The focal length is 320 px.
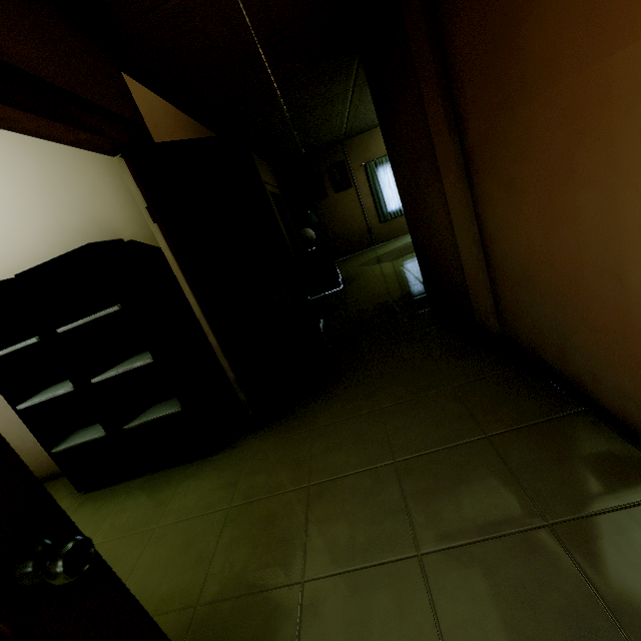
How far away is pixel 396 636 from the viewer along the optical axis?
3.52ft

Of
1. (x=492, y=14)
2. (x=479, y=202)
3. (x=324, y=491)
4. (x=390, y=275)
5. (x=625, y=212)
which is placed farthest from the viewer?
(x=390, y=275)

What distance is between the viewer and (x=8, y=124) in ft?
4.26

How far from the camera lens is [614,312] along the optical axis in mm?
1231

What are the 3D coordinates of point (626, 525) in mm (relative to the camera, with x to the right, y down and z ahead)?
(1070, 716, 1121)

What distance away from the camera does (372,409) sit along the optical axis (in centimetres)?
225

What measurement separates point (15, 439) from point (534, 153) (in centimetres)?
435

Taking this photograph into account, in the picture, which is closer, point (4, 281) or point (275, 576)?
point (275, 576)

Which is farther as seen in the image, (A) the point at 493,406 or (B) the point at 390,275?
(B) the point at 390,275

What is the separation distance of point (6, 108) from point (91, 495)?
104 inches

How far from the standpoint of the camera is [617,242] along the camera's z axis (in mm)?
1109

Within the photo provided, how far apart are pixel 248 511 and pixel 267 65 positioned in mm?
3773

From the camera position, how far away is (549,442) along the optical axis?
152 cm

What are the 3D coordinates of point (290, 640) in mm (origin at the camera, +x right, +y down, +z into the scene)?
(-108, 1169, 1171)

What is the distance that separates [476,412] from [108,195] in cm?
276

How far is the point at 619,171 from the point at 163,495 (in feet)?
9.51

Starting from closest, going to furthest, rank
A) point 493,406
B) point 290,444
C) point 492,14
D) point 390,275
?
point 492,14 < point 493,406 < point 290,444 < point 390,275

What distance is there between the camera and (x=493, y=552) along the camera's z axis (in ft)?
3.92

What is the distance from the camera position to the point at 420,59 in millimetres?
2018

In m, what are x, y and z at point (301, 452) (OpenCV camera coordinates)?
(-0.12, 0.87, 2.11)

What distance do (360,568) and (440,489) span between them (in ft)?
1.63

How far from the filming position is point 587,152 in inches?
43.5
